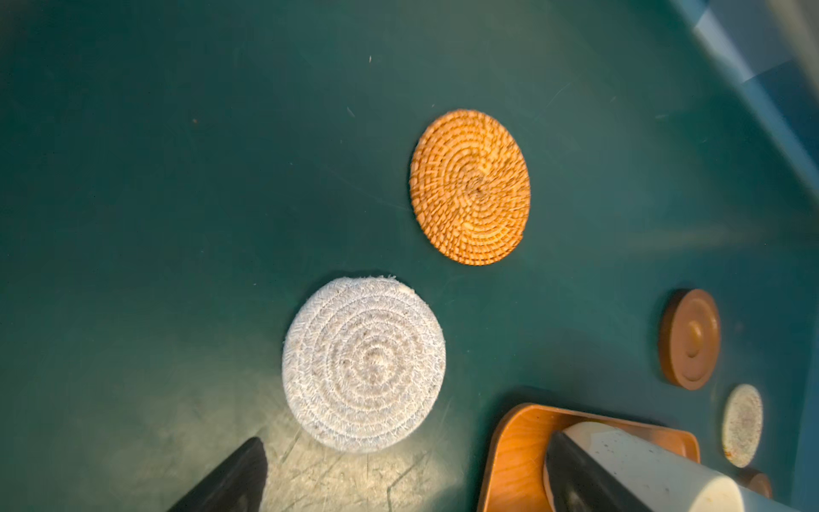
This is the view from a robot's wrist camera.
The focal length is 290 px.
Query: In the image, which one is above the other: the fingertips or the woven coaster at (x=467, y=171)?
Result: the woven coaster at (x=467, y=171)
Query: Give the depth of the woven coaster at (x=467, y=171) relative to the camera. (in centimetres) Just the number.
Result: 21.0
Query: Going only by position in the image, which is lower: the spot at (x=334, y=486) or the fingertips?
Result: the spot at (x=334, y=486)
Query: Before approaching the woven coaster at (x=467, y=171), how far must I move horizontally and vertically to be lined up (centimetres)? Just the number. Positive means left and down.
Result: [-4.9, -6.0]
